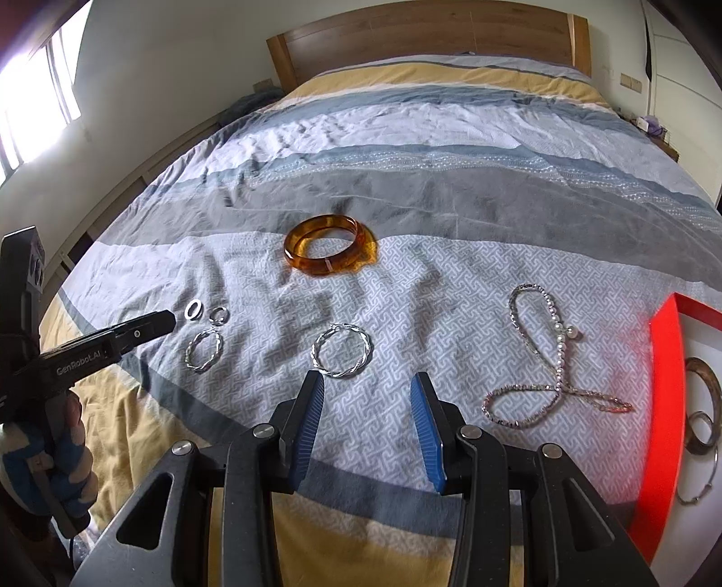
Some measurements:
depth of the bed near (406, 136)
(a) 0.250 m
(b) 0.418 m
Answer: b
In terms of distance from the camera, does pixel (205, 407) exceed pixel (178, 317)?
(a) Yes
(b) No
Answer: b
Depth estimate for pixel (411, 214), please.
(a) 0.383 m
(b) 0.584 m
(c) 0.252 m
Answer: c
Looking at this photo, what's the depth of pixel (583, 412)?
(a) 0.070 m
(b) 0.042 m
(c) 0.115 m
(d) 0.026 m
Answer: c
Estimate how far from the lens pixel (281, 153) is.
(a) 0.486 m
(b) 1.441 m
(c) 0.698 m
(d) 1.003 m
Answer: a
Pixel (411, 214) and the bed near (406, 136): distance?
(a) 0.131 m
(b) 0.270 m
Answer: b
depth from camera for pixel (428, 300)
(a) 0.188 m
(b) 0.363 m
Answer: a
